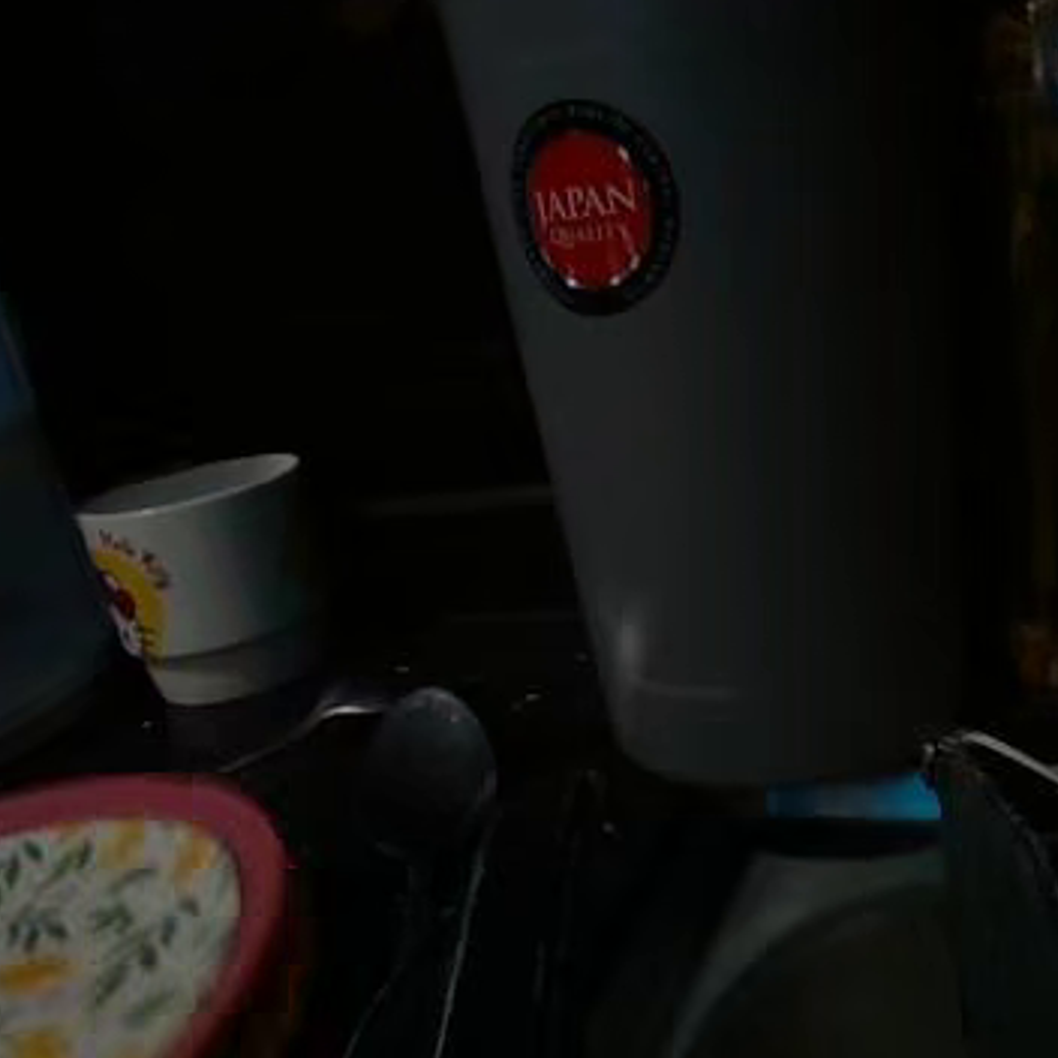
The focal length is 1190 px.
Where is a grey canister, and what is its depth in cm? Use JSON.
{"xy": [731, 359], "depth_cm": 28.7}
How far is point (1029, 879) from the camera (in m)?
0.08
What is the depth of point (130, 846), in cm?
30.9
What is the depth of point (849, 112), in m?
0.28
